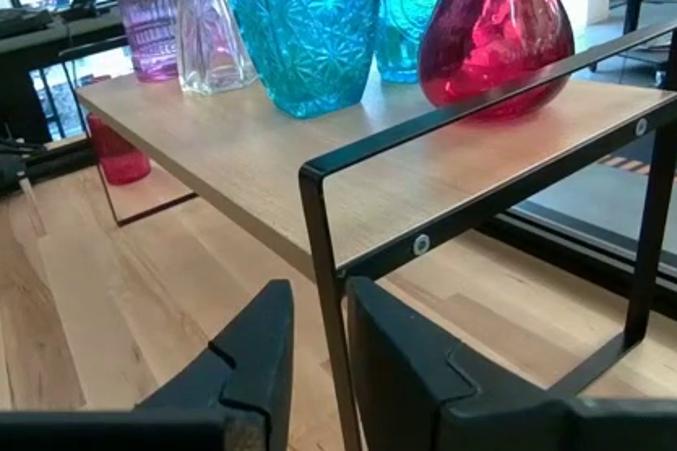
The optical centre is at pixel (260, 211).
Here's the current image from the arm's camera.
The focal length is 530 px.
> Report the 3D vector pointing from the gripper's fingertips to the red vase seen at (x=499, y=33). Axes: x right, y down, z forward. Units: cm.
[8.8, -9.5, 11.8]
